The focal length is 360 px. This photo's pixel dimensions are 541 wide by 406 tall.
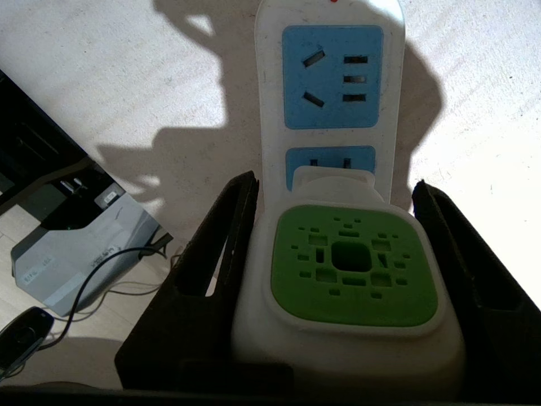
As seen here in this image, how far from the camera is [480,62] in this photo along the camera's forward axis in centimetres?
15.9

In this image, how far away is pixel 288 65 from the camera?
0.136 meters

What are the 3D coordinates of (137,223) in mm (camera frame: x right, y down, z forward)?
(-281, 42, 810)

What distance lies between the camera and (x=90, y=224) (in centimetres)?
81.6

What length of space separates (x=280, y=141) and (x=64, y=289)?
0.909m

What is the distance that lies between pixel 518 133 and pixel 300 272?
0.155 metres

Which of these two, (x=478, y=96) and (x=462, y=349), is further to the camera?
(x=478, y=96)

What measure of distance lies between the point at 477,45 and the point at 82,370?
1.586 meters

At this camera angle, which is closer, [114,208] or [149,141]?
[149,141]

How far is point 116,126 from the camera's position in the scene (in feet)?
0.584

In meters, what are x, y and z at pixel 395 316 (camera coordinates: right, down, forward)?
(0.027, 0.024, 0.075)

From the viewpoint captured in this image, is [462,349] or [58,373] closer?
[462,349]

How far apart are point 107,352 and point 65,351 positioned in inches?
5.53

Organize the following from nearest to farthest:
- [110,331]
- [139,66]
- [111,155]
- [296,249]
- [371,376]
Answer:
[371,376]
[296,249]
[139,66]
[111,155]
[110,331]

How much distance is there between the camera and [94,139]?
182 mm

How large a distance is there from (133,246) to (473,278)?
32.66 inches

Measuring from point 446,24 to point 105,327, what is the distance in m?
1.379

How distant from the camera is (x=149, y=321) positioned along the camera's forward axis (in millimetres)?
80

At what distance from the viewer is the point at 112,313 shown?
1.248 m

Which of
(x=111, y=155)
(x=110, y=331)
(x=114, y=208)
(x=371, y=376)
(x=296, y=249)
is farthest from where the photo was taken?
(x=110, y=331)

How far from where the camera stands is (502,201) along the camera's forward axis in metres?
0.189

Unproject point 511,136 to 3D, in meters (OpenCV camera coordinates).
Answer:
(0.121, -0.034, 0.173)

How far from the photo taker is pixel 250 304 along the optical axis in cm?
8.2
